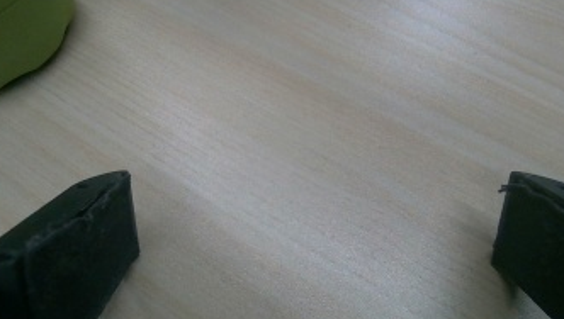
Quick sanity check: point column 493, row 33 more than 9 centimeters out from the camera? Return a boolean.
true
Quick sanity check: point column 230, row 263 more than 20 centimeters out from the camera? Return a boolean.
false
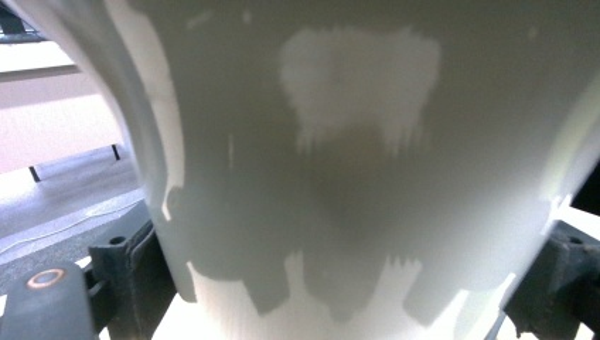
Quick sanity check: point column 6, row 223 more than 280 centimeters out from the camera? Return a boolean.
false
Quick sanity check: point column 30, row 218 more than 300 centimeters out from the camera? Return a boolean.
false
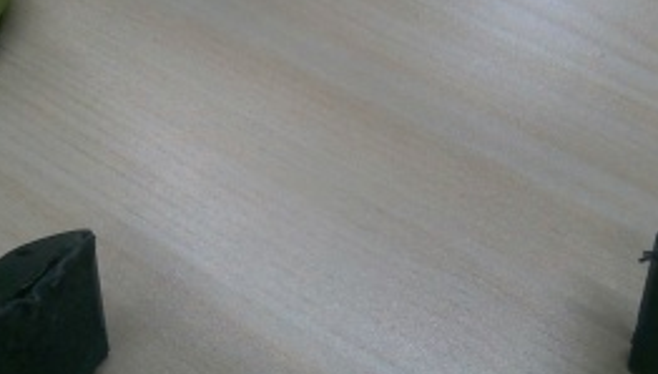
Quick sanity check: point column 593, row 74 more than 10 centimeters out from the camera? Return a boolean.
true
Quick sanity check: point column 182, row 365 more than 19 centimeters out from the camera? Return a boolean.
false
